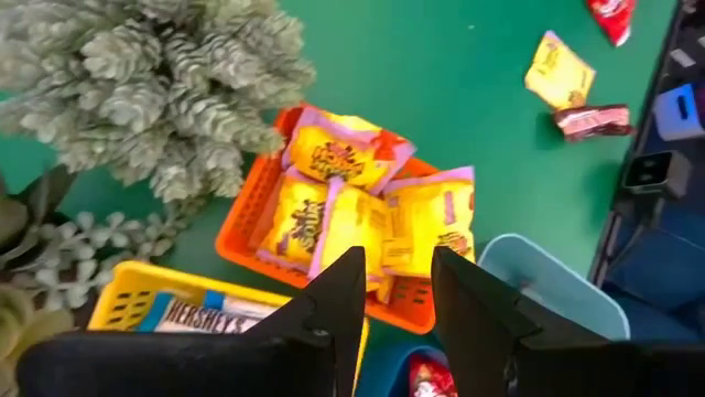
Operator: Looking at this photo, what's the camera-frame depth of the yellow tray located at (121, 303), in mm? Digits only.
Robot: 205
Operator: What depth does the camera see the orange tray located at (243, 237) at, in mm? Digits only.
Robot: 246
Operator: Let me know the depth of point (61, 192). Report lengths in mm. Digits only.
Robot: 178
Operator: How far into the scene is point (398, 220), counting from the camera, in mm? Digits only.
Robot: 275
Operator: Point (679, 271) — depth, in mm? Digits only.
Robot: 585
